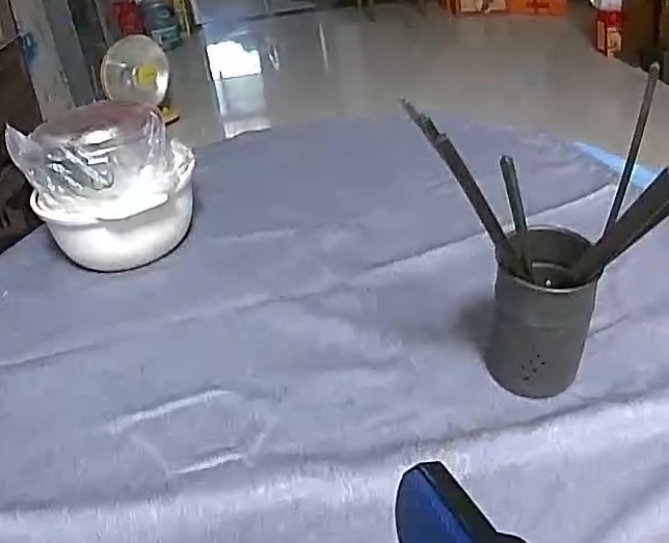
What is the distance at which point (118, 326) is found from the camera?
1.806 feet

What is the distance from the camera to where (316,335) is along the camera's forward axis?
532 mm

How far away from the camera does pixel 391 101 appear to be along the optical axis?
2.71 meters

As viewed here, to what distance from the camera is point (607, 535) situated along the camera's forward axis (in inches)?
13.93

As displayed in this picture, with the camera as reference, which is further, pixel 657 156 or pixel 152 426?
pixel 657 156

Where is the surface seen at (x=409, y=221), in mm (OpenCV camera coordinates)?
(81, -52, 675)

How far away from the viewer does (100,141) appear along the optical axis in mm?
560

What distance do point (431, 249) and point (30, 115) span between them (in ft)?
2.35

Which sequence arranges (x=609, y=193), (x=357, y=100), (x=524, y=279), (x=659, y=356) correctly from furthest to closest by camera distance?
(x=357, y=100) > (x=609, y=193) > (x=659, y=356) > (x=524, y=279)

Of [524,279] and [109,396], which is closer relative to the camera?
[524,279]

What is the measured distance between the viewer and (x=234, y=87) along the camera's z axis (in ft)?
10.05

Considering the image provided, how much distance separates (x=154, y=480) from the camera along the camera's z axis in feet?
1.34

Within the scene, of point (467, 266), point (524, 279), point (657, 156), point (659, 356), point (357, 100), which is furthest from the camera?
point (357, 100)

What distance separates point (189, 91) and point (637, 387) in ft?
9.78

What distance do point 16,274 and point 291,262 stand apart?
304 millimetres

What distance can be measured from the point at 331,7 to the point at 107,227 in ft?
14.00

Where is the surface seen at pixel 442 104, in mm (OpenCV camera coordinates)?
(484, -694, 2642)

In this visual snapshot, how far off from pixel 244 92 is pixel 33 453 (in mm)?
2746

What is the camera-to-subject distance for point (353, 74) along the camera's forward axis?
3070 mm

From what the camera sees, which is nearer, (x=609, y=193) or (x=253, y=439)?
(x=253, y=439)

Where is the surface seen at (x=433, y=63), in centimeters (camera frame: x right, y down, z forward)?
(54.5, -102.3, 309.8)

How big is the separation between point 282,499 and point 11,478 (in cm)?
19.9

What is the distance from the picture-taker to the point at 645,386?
0.45 meters
